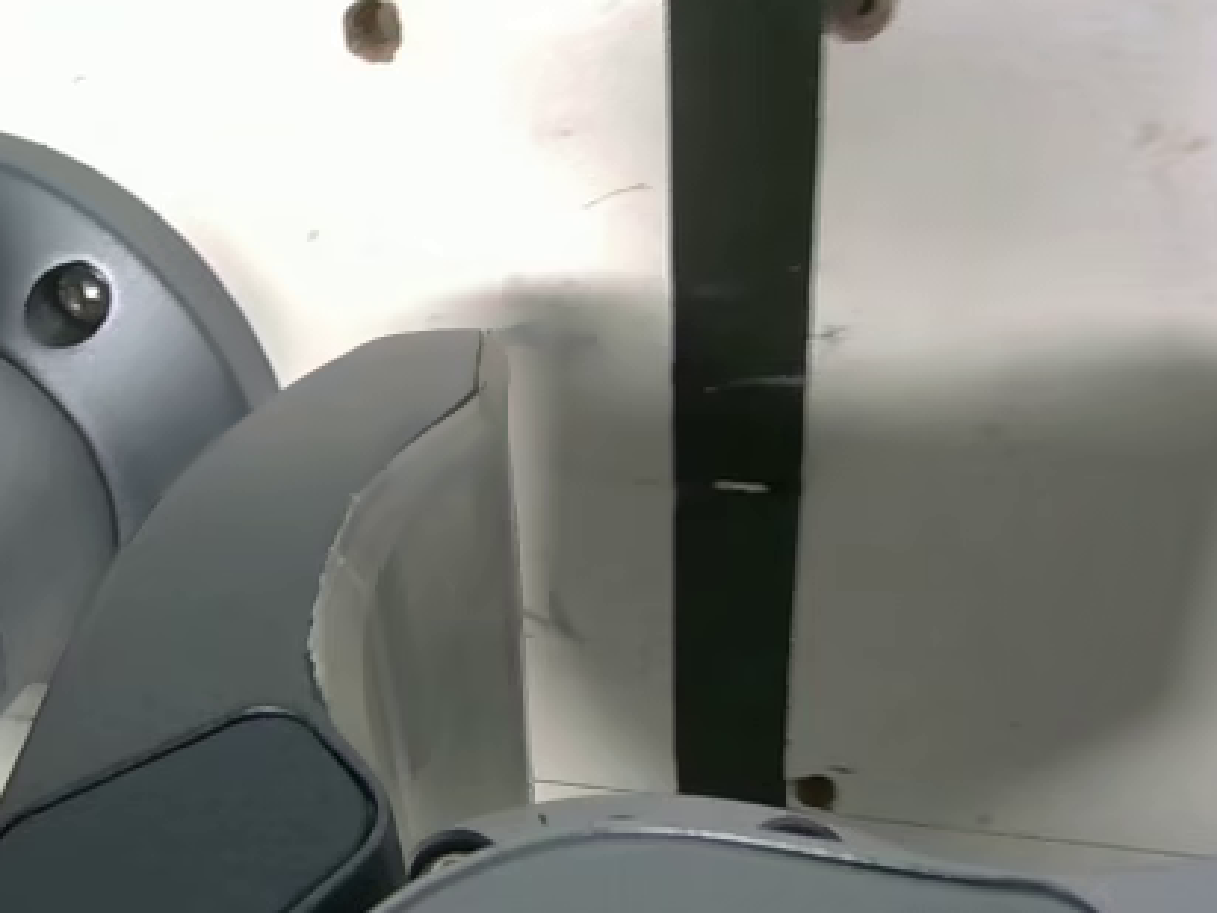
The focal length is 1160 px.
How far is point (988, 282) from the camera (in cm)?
15.7
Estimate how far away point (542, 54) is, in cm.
15.6
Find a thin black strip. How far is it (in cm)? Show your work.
Pixel: (751, 273)
Edge pixels: (675, 357), (804, 362)
Size in pixels = √((804 - 675)² + (362 - 357)²) = 129 px
Real size ≈ 1.9 cm
Distance = focal length · real size / size in pixels = 1160 · 1.9 / 129 = 17.1 cm
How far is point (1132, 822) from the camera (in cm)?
19.7
